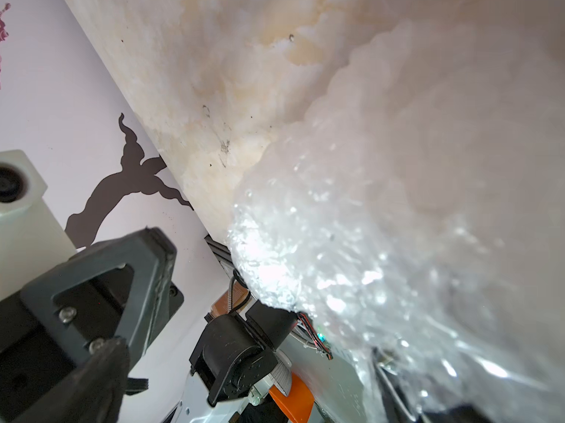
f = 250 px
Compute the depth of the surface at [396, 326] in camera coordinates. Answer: 8 cm
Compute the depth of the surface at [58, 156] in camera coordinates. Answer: 44 cm
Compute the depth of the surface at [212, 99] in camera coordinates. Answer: 24 cm
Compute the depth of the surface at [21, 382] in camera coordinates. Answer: 11 cm
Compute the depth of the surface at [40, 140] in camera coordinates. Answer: 43 cm
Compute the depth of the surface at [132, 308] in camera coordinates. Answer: 11 cm
